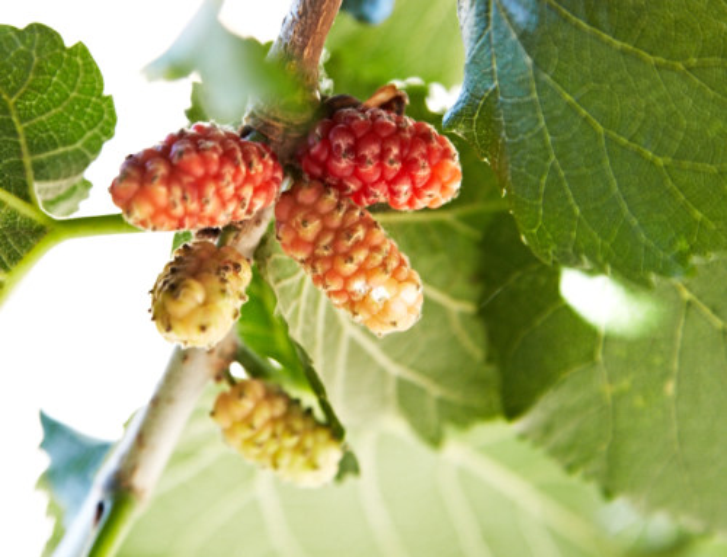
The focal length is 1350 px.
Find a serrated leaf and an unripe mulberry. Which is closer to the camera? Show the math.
Serrated leaf: pixel (279, 351), depth ≈ 20.8 cm
Unripe mulberry: pixel (197, 181), depth ≈ 16.1 cm
Depths: 16.1 < 20.8
Closer to the camera: unripe mulberry
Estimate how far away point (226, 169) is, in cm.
16.2
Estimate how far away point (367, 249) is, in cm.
17.2
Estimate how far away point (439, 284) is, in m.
0.22
